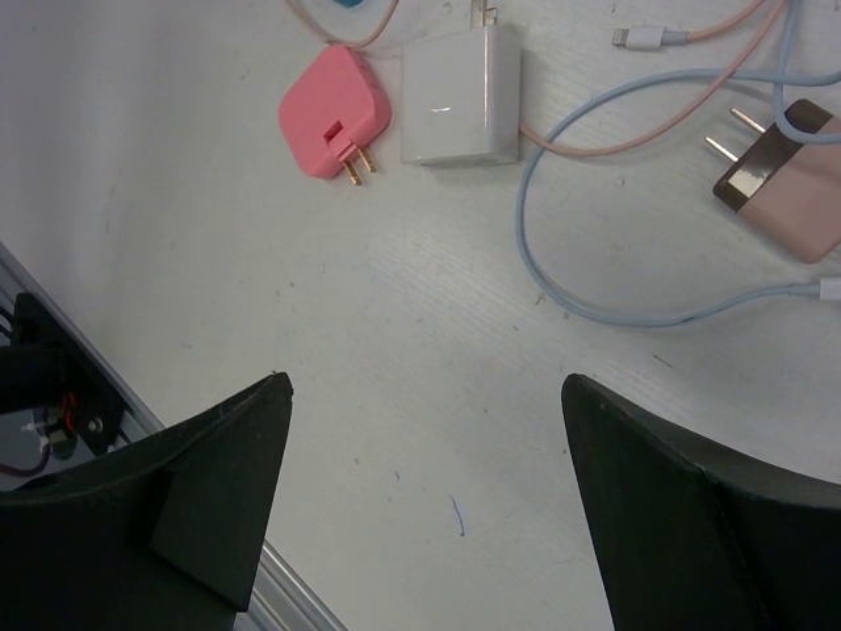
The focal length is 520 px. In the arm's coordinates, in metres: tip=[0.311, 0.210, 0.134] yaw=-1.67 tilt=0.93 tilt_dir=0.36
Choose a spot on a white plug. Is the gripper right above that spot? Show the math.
White plug: at (463, 75)
Going straight down, the gripper lands at: (557, 344)
Gap right in the image: about -0.034 m
Gap up in the image: about 0.123 m
Image right, in the arm's axes = (cos(yaw), sin(yaw)) = (cos(-1.67), sin(-1.67)) = (-0.099, -0.995)
Image up, in the arm's axes = (-sin(yaw), cos(yaw)) = (0.995, -0.099)
Move = gap right * image right + gap up * image up = -0.034 * (-0.099, -0.995) + 0.123 * (0.995, -0.099) = (0.126, 0.022) m
Goal = tip + move = (0.311, 0.210) + (0.126, 0.022) = (0.437, 0.232) m
Length of the move = sqrt(0.126^2 + 0.022^2) = 0.128 m
Lined up (within 0.02 m)? 0.128 >= 0.02, so no
